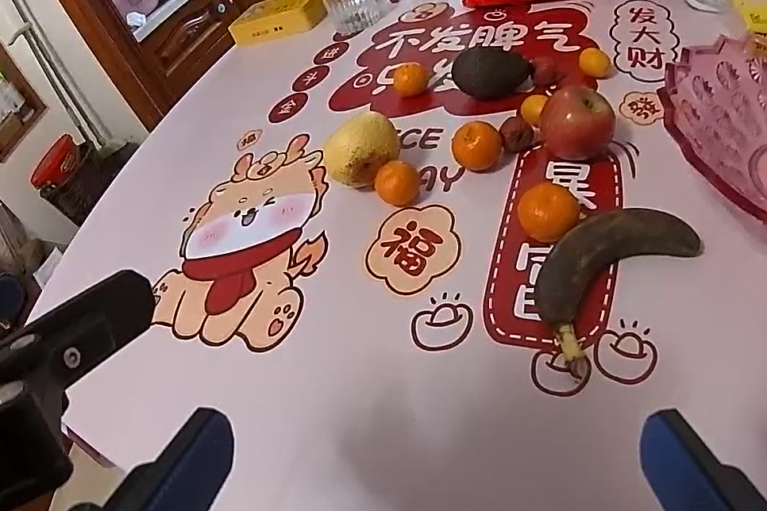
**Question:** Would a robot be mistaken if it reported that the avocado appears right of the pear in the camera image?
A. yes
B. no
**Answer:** B

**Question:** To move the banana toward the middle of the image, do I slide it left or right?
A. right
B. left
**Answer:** B

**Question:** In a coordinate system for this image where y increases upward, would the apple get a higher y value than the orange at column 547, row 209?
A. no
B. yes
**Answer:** B

